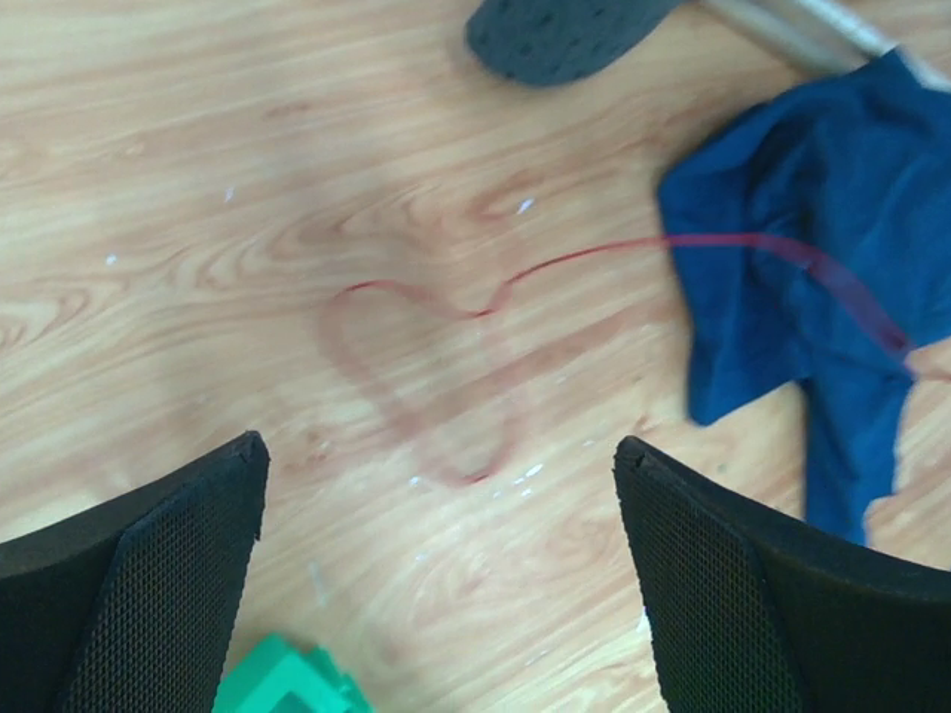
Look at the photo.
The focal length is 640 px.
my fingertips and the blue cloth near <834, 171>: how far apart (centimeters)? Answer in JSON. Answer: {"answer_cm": 35.1}
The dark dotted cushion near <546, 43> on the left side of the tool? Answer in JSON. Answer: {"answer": false}
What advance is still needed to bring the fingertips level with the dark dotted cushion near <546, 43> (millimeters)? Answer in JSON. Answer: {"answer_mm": 232}
